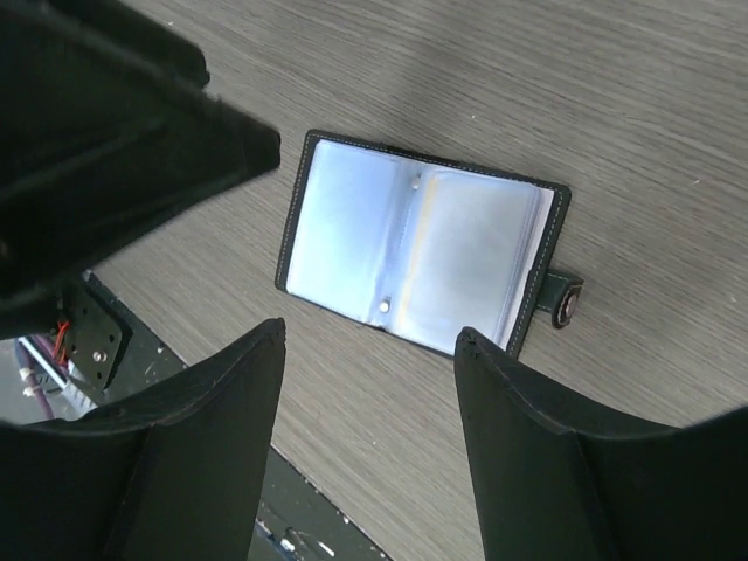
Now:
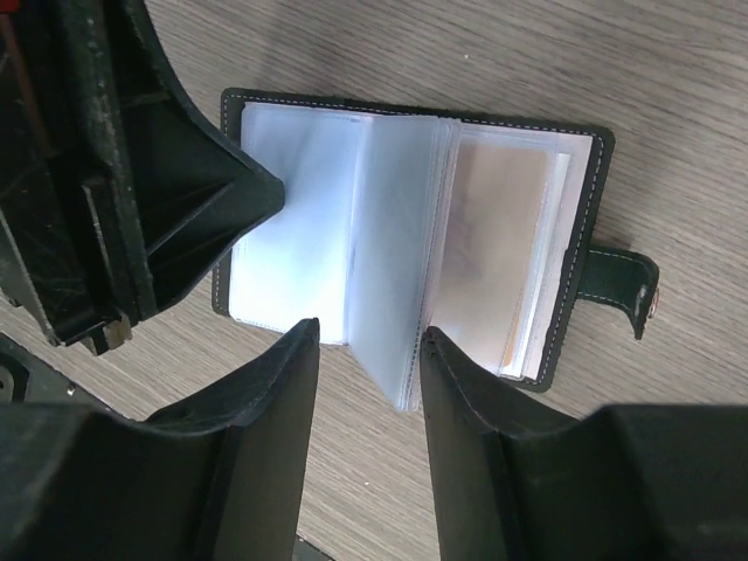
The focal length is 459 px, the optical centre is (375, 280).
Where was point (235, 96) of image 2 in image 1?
[315, 135]
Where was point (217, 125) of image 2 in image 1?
[299, 155]
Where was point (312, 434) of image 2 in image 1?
[337, 396]
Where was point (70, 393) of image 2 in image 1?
[159, 351]
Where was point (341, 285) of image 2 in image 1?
[371, 274]
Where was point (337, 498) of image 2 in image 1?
[349, 454]
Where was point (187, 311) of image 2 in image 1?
[256, 290]
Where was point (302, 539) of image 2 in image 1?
[317, 490]
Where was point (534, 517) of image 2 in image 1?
on the gripper
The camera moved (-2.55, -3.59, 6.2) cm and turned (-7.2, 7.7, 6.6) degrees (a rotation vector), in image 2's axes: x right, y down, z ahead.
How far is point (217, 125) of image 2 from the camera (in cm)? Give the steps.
Match in image 1: (299, 155)
Lens distortion: small
With the camera's turn undone = (299, 155) rotated by (7.2, -7.7, -6.6) degrees = (210, 99)
Disparity in y = 99 - 125 = -26 px
Pixels from centre = 99 - 280 = -181 px
Depth = (focal length * move down - pixels from centre * move ahead) / disparity = (459 * (-3.59) - (-181) * 6.2) / (-26) = (-1647.81 - (-1122.2)) / (-26) = -525.61 / (-26) = 20.2 cm
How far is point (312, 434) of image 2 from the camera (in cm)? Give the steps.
Match in image 1: (337, 396)
Lens distortion: small
With the camera's turn undone = (337, 396) rotated by (7.2, -7.7, -6.6) degrees = (286, 345)
Disparity in y = 345 - 434 = -89 px
Pixels from centre = 345 - 280 = 65 px
Depth = (focal length * move down - pixels from centre * move ahead) / disparity = (459 * (-3.59) - 65 * 6.2) / (-89) = (-1647.81 - 403) / (-89) = -2050.81 / (-89) = 23.0 cm
